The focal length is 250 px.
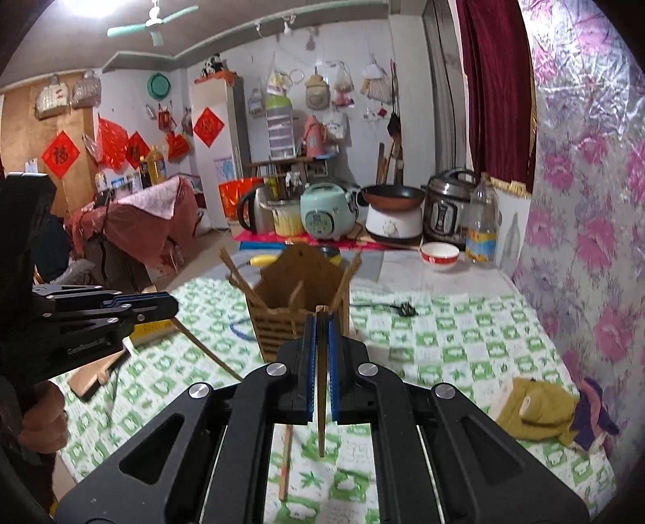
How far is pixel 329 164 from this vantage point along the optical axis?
2.167m

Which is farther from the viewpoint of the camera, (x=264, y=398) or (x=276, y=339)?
(x=276, y=339)

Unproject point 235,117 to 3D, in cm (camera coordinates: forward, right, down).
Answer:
(215.7, -90.6, -146.1)

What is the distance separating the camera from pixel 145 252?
1452mm

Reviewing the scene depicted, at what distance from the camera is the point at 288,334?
361 millimetres

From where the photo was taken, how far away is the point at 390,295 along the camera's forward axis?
57.3 cm

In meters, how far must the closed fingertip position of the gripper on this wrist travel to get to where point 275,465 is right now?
0.237

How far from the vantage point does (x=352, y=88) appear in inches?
77.63

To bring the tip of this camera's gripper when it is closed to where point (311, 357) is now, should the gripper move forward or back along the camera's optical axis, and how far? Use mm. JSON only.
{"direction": "back", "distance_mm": 40}

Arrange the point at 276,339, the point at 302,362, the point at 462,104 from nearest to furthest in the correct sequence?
the point at 302,362
the point at 276,339
the point at 462,104

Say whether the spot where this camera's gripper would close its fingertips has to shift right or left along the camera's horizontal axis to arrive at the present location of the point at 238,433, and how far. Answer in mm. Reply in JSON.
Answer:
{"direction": "left", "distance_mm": 23}

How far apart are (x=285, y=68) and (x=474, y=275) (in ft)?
8.444

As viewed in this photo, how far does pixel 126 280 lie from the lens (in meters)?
1.775

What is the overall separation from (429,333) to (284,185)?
196.1 cm

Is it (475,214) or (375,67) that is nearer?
(475,214)

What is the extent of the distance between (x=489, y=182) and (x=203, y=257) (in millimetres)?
2217

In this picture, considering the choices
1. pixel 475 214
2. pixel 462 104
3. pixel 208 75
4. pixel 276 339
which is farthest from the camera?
pixel 208 75

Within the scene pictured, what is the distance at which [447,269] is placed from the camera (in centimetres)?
67.2

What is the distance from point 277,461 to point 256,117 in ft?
9.210

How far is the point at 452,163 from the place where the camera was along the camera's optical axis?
195.0 cm

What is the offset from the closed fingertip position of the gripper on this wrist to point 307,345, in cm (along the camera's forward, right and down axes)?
(-3.4, -0.7, -0.2)

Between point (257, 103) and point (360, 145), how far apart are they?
1.186 m

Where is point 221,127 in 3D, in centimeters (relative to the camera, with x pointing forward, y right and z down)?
(211.5, -102.9, -131.9)

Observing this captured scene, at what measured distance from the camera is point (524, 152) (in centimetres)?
44.1

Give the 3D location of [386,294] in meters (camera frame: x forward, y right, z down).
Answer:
(0.586, 0.154, 0.088)

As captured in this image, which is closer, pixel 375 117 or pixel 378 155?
pixel 375 117

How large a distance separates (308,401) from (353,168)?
8.233 feet
